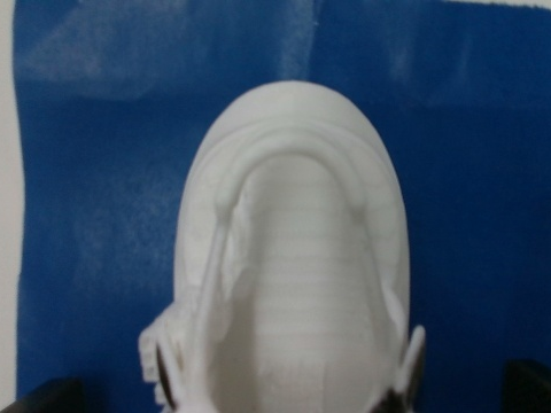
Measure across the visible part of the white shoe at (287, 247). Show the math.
Physical size ≈ 5.0 cm
Endpoints: (176, 247), (406, 247)
Apparent size = 406 - 176 = 230 px
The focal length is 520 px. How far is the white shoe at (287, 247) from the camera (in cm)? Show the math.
Distance from the camera = focal length · physical size / apparent size = 520 · 5.0 / 230 = 11.3 cm
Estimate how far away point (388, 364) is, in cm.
11.3
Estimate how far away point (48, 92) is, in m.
0.108
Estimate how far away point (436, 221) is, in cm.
11.2
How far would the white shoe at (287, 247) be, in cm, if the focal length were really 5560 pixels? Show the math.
Distance from the camera = focal length · physical size / apparent size = 5560 · 5.0 / 230 = 120.9 cm
